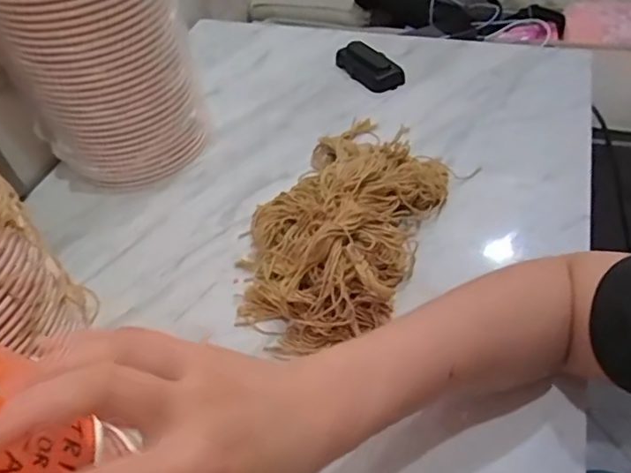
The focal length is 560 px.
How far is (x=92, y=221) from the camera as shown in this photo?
60.0 cm

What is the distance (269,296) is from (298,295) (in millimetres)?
40

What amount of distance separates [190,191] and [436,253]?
0.278 m

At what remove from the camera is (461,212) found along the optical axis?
0.563m

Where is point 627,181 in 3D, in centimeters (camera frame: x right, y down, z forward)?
(42.6, -7.5, 74.4)

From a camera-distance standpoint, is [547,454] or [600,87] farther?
[600,87]

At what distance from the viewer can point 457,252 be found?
0.537m

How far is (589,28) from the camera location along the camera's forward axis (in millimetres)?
1013

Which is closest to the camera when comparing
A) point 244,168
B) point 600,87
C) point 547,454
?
point 547,454

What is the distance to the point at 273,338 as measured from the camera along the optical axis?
474 mm

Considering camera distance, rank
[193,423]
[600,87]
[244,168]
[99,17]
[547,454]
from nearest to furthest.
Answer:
[193,423] → [547,454] → [99,17] → [244,168] → [600,87]

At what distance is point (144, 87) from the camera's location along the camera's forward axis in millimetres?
568

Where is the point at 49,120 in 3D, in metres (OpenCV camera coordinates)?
(-0.282, -0.123, 0.603)

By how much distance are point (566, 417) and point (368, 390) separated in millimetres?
196

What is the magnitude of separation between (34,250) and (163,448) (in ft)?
0.846

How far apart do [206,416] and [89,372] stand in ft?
0.171

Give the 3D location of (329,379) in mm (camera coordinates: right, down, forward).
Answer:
(7, 75, 292)

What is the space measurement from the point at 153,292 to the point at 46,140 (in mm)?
221

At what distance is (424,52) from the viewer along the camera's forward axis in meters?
0.761

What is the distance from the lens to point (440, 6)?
960 mm

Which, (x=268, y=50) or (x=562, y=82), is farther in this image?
(x=268, y=50)

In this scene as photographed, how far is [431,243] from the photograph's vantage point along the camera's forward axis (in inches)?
21.25

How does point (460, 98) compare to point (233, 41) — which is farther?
point (233, 41)
